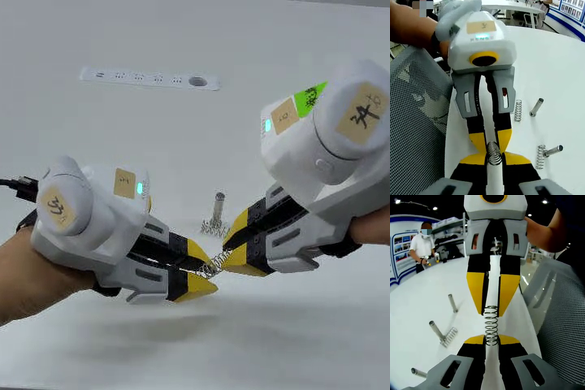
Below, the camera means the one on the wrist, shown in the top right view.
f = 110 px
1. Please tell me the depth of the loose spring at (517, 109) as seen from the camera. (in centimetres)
25.9
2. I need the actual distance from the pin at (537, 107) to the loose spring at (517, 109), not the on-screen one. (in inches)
2.0
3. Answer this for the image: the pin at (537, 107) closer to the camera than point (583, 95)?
yes
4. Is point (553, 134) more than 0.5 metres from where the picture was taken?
no
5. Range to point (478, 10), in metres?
0.095
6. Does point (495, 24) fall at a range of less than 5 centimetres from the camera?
no
